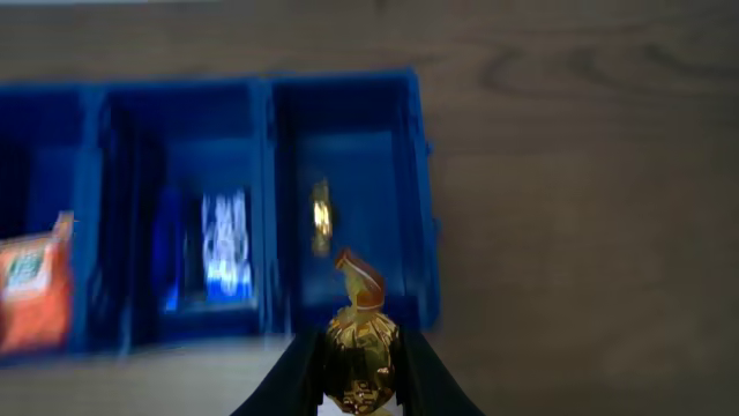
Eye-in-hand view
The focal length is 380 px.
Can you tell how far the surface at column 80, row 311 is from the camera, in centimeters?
It's about 20.4 cm away.
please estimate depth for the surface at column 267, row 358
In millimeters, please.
Somewhere near 277 mm.
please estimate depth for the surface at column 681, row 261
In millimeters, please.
Depth: 315 mm.
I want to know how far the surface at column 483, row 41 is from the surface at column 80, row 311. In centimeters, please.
approx 36.5 cm
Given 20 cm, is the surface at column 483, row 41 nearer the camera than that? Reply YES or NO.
NO.
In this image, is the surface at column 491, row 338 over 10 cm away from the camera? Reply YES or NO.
YES.
